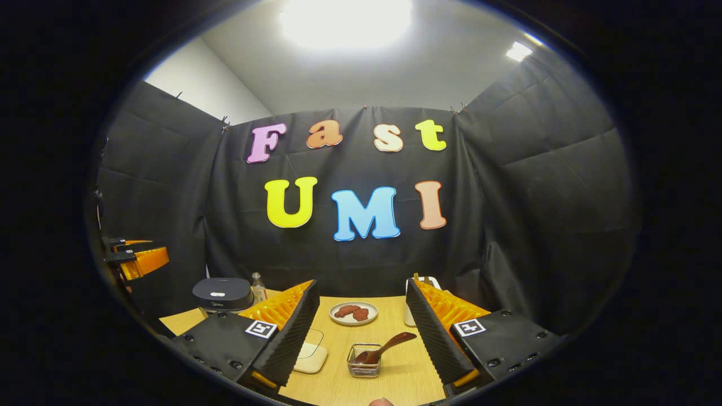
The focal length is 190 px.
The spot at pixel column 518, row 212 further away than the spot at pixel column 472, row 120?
no
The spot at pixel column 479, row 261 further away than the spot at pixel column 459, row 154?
no
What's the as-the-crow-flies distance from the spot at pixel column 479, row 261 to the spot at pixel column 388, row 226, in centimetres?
approximately 61 centimetres
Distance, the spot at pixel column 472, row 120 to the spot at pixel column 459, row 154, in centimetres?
approximately 31 centimetres
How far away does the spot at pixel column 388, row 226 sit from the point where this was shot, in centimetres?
approximately 98 centimetres
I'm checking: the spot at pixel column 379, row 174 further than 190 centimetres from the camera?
no
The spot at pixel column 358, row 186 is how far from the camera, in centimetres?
approximately 103 centimetres
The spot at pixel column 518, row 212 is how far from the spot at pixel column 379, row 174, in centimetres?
approximately 81 centimetres
